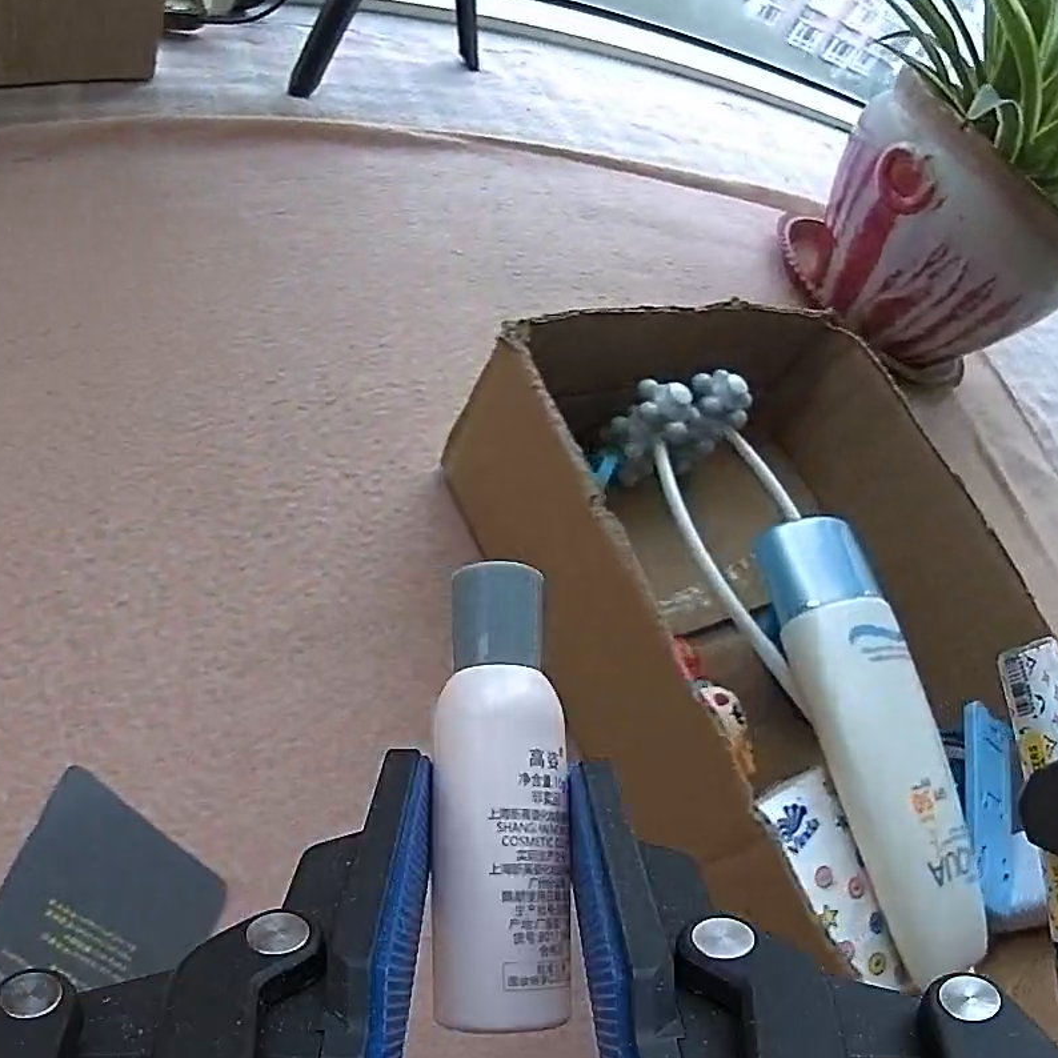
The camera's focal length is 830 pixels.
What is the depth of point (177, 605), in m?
0.213
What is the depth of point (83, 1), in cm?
29.3
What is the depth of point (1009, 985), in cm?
20.8
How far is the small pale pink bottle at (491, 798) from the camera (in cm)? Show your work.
Physical span ≈ 1.8 cm
Endpoints: (433, 798), (566, 798)
Apparent span = 566 - 433 = 133 px
Distance from the camera = focal length * physical span / apparent span = 830 * 1.8 / 133 = 11.2 cm
